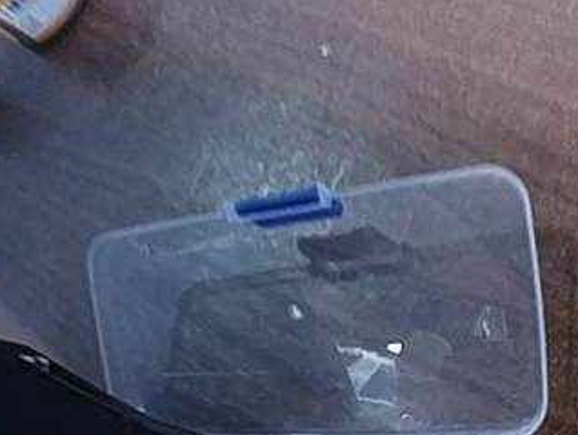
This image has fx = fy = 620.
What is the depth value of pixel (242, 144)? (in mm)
209

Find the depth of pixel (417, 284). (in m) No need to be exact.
0.17

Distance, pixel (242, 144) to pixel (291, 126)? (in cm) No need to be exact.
2

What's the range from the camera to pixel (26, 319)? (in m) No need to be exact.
0.23

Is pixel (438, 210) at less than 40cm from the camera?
yes

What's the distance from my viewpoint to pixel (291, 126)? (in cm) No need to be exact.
20

